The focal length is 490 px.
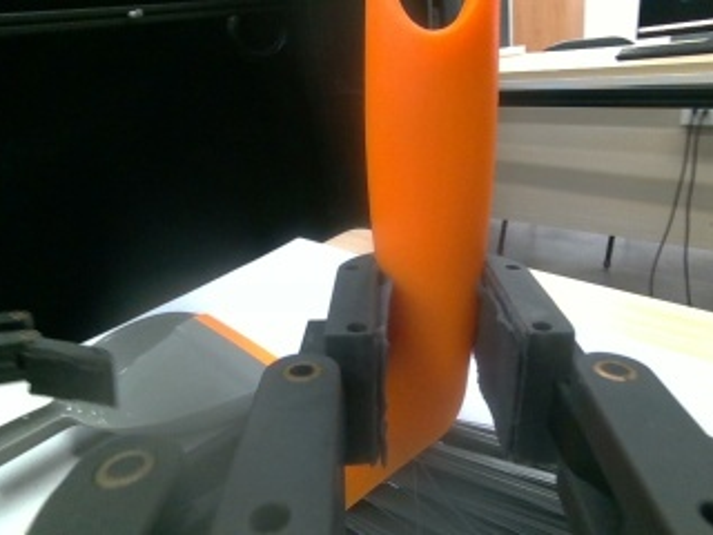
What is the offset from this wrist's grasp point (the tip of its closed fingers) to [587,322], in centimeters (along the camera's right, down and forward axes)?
(19.2, 4.3, 31.2)

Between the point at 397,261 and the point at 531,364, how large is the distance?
0.03m

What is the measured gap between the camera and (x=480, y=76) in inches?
3.32

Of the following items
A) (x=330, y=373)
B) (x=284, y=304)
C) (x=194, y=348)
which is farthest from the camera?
(x=284, y=304)

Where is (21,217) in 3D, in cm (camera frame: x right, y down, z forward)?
(-55.8, -8.4, 83.7)

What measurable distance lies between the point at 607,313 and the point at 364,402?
1.395 ft

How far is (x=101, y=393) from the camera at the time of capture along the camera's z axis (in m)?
0.20

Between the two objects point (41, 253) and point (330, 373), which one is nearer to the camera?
point (330, 373)

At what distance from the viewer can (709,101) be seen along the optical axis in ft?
2.78

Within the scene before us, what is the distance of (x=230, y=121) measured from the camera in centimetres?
107.3

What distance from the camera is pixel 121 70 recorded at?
921 mm

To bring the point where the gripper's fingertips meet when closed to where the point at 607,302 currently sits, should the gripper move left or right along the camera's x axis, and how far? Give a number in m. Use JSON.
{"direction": "right", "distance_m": 0.225}

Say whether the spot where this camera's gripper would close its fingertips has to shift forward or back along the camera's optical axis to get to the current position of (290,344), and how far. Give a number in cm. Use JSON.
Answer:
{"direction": "forward", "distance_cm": 33.3}

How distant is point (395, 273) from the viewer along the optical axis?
3.86 inches

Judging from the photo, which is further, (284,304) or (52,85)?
(52,85)

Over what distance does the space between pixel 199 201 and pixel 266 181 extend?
17.3 centimetres

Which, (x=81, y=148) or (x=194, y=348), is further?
(x=81, y=148)

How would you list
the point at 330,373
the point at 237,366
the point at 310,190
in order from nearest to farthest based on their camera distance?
the point at 330,373 → the point at 237,366 → the point at 310,190

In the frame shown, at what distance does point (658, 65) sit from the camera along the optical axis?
1.06 meters

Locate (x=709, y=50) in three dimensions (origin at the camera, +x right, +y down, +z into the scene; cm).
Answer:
(86.8, -53.5, 113.1)

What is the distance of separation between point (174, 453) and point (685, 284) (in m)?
1.65

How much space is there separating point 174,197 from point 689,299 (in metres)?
1.36

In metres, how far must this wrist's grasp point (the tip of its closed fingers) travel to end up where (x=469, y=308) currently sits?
0.01

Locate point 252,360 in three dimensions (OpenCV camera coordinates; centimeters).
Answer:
(-8.8, 7.9, 41.9)

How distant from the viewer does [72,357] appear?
0.20m

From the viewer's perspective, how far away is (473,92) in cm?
8.5

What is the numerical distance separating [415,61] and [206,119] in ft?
3.43
